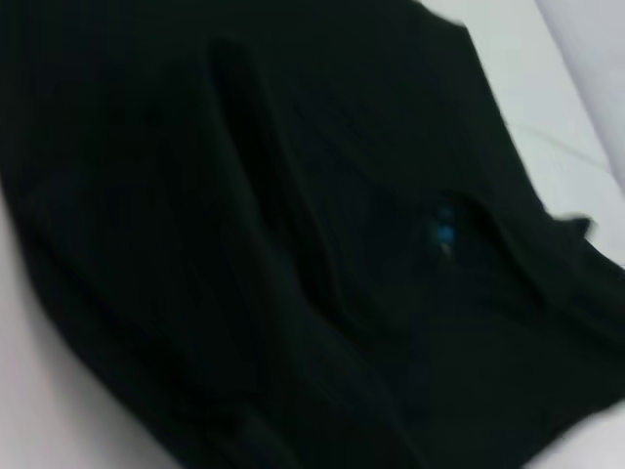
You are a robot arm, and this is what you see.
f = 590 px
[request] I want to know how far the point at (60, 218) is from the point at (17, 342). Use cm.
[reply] distance from the point at (60, 218) to the point at (17, 342) is roughly 4.7 cm
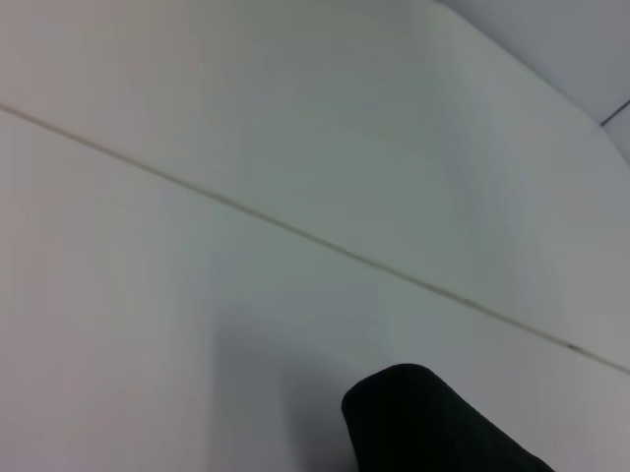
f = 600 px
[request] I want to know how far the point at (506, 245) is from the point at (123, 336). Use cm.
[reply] distance from the point at (506, 245) to the point at (123, 336) is roughly 32.7 cm
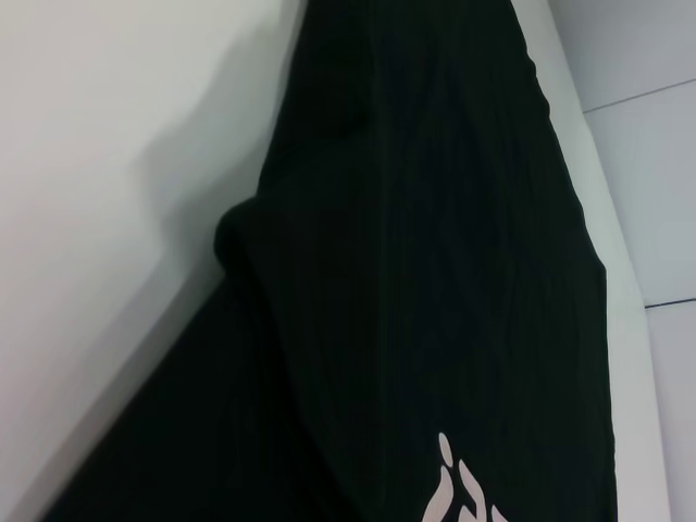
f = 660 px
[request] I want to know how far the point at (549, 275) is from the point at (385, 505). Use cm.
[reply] distance from the point at (549, 275) to the point at (385, 505) is roughly 33.2 cm
